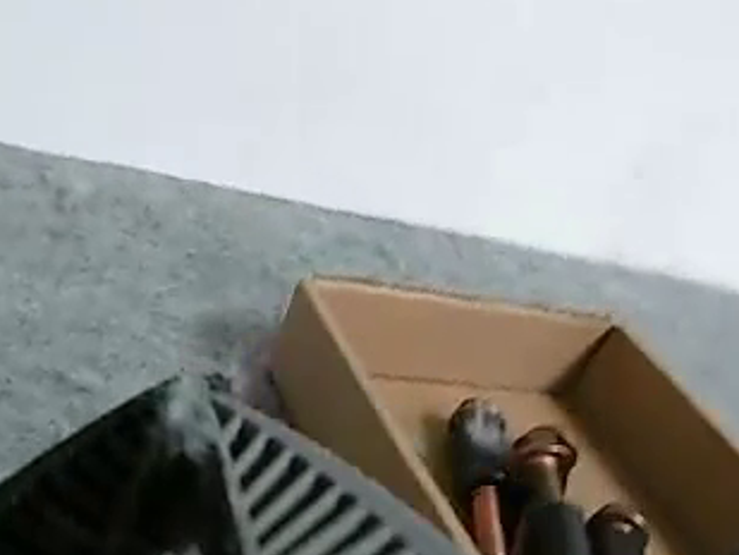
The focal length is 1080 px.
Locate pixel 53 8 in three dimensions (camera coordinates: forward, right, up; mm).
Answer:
(439, -132, 113)

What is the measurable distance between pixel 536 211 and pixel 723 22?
0.424 ft

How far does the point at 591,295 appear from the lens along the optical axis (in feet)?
1.92

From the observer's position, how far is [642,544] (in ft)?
1.24

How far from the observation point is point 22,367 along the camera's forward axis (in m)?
0.34

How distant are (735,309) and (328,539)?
1.929 ft

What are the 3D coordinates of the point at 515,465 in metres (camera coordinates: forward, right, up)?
(0.373, 0.048, -0.063)

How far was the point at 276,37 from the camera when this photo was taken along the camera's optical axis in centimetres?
48.4

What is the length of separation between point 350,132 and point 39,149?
15.1cm

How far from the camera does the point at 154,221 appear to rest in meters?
0.46

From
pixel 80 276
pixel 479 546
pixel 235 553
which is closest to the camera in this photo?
pixel 235 553

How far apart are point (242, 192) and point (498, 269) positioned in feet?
0.46

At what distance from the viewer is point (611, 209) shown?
2.026ft

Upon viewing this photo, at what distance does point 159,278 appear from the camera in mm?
424

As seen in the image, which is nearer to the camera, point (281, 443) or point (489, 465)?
point (281, 443)

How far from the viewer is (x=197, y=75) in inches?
18.92

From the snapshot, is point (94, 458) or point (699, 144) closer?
point (94, 458)

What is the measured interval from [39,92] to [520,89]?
0.24m

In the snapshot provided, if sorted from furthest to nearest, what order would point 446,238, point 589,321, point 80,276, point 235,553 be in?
point 446,238 > point 589,321 > point 80,276 > point 235,553

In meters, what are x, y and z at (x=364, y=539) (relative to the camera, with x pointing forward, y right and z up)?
(0.105, -0.001, -0.025)

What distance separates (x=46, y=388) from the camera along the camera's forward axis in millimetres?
339

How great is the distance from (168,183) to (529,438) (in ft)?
0.70

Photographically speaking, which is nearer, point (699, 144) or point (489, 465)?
point (489, 465)
